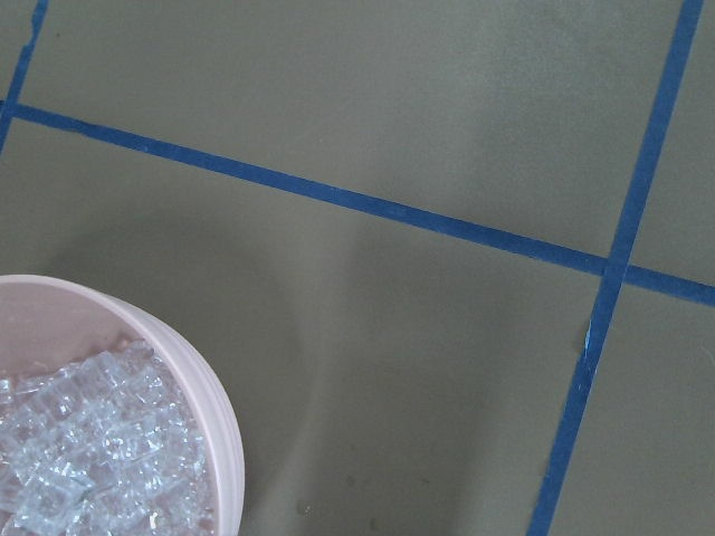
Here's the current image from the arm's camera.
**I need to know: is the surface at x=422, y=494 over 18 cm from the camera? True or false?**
True.

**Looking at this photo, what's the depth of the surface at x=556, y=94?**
Roughly 28.6 cm.

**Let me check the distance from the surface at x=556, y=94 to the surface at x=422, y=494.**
Roughly 23.2 cm.

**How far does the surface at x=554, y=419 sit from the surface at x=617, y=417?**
Roughly 3.1 cm.

